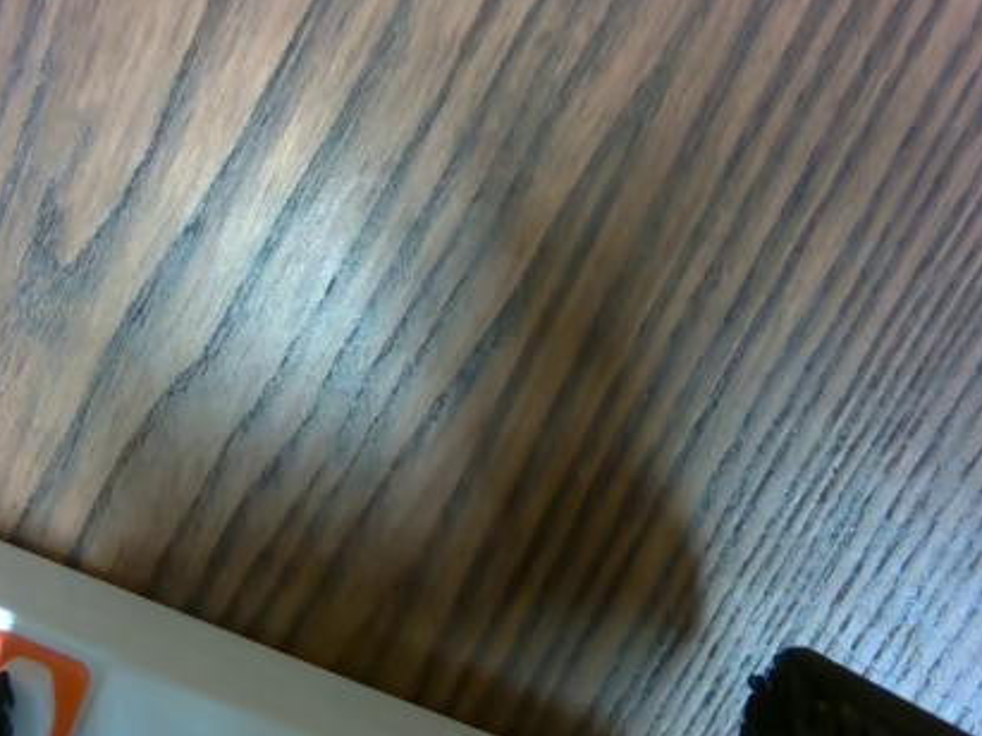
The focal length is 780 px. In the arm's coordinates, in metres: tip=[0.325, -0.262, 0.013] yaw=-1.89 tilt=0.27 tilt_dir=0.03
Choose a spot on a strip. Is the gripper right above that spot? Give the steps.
Strip: pixel (187, 694)
Going straight down, the gripper lands at: (405, 607)
Error right in the image: about -0.027 m
Error up in the image: about -0.005 m
Image right, in the arm's axes = (cos(yaw), sin(yaw)) = (cos(-1.89), sin(-1.89)) = (-0.314, -0.949)
Image up, in the arm's axes = (-sin(yaw), cos(yaw)) = (0.949, -0.314)
Move = error right * image right + error up * image up = -0.027 * (-0.314, -0.949) + (-0.005) * (0.949, -0.314) = (0.004, 0.027) m
New position = tip + move = (0.325, -0.262) + (0.004, 0.027) = (0.329, -0.235) m
Length of the move = sqrt(0.004^2 + 0.027^2) = 0.027 m
Lined up (within 0.02 m)? 0.027 >= 0.02, so no
